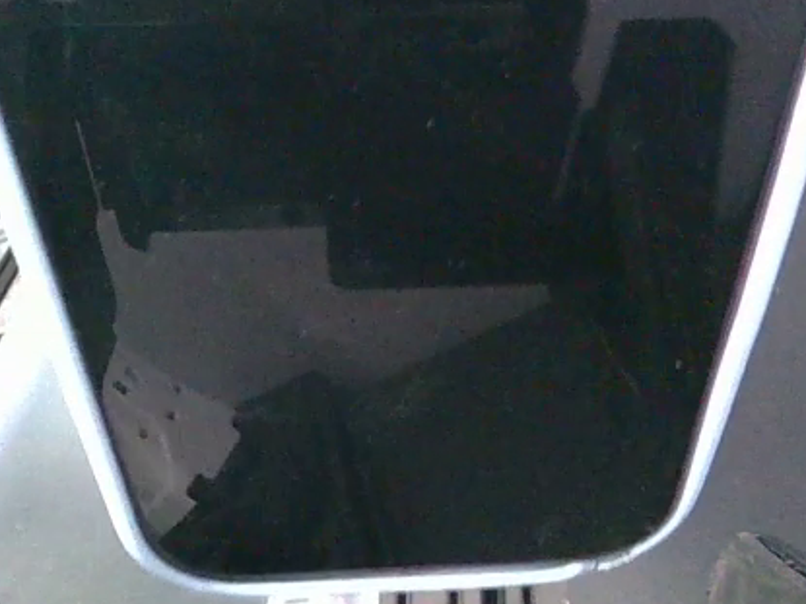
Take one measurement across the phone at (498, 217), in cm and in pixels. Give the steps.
Actual size: about 7.8 cm
Edge pixels: (18, 261), (800, 191)
Size in the image = sqrt((800 - 18)^2 + (261 - 191)^2) = 785 px
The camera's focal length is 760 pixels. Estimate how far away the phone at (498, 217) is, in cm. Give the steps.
Depth = focal length * actual size / size in the image = 760 * 7.8 / 785 = 7.6 cm
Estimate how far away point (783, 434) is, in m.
0.388
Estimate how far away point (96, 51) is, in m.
0.068
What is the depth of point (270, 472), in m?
0.097
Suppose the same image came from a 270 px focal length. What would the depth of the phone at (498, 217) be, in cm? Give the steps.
Depth = focal length * actual size / size in the image = 270 * 7.8 / 785 = 2.7 cm
